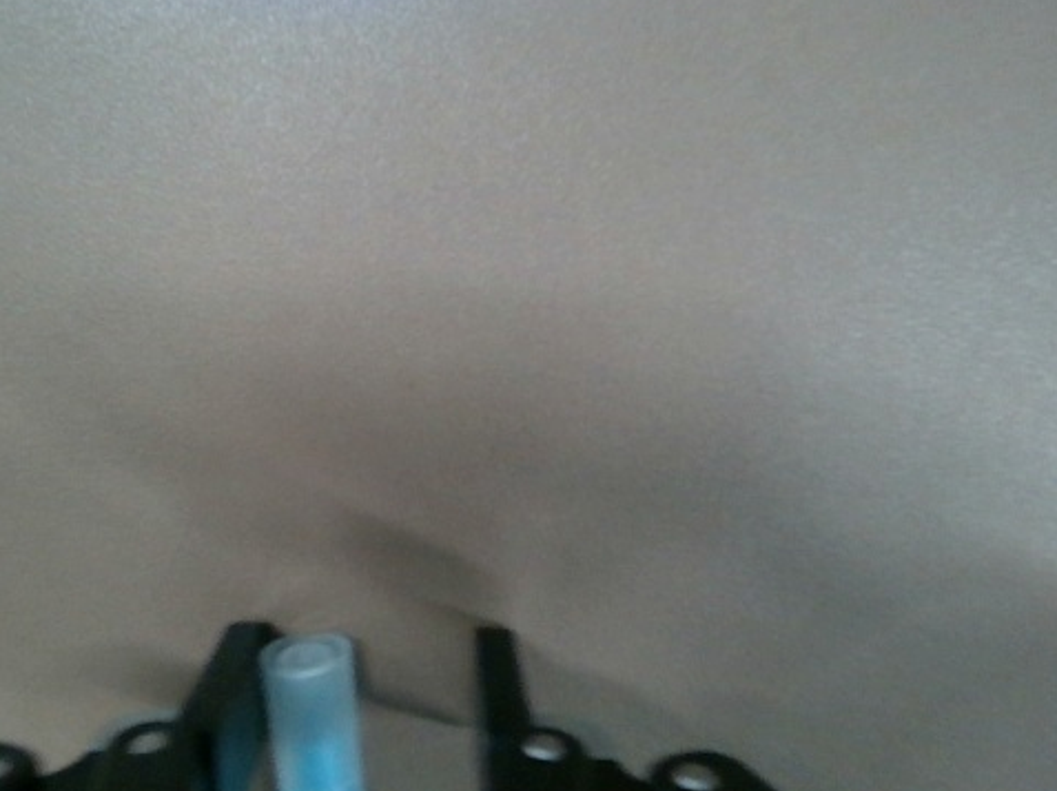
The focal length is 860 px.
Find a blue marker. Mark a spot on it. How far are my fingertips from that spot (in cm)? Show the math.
Where the fingertips would meet: at (371, 679), depth ≈ 16.4 cm
Blue marker: at (320, 774), depth ≈ 14.9 cm
Forward = object depth - fingertip depth = 14.9 - 16.4 = -1.5 cm
Right of the fingertips ≈ -0.8 cm
Down from the fingertips ≈ 1.2 cm
Total distance = sqrt(forward^2 + right^2 + down^2) = sqrt((-1.5)^2 + (-0.8)^2 + 1.2^2) = 2.1 cm
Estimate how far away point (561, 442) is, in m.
0.149
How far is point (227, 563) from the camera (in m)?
0.154
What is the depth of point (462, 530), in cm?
15.2
